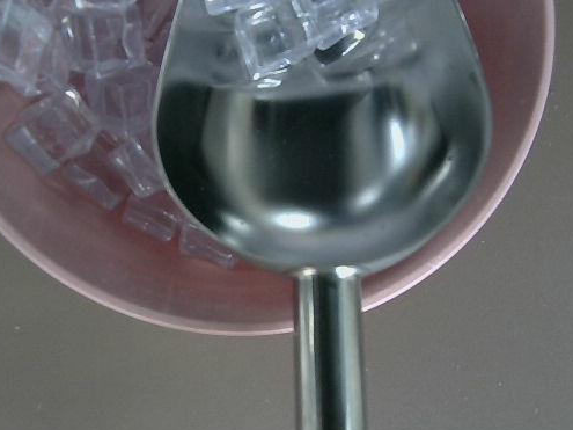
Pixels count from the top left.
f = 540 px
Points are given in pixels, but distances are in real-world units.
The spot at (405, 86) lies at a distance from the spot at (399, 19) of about 2.3cm.
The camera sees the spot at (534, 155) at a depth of 27.5cm.
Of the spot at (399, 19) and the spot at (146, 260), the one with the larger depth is the spot at (146, 260).
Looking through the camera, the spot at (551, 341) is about 27.2cm away.
